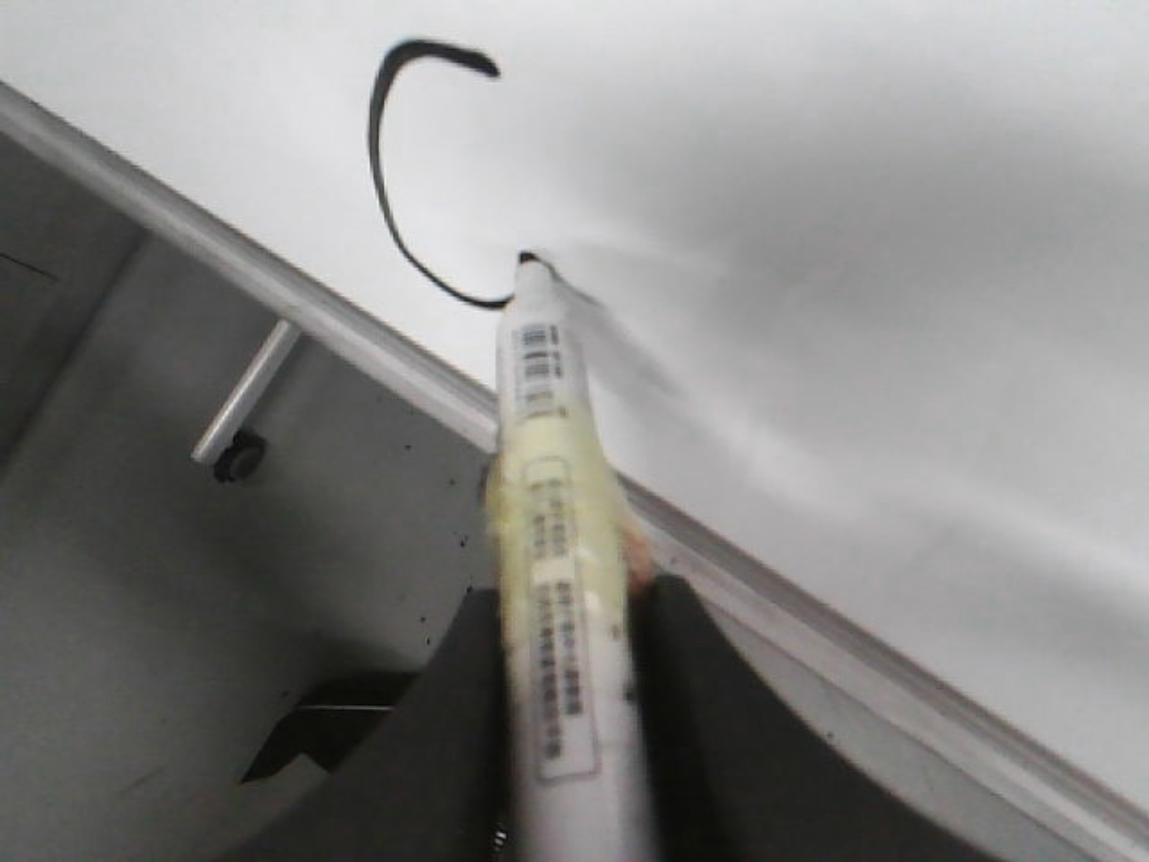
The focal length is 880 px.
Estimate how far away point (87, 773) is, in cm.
115.1
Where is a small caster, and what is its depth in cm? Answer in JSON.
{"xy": [245, 453], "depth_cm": 115.8}
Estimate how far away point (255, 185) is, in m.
0.212
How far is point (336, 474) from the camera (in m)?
1.153
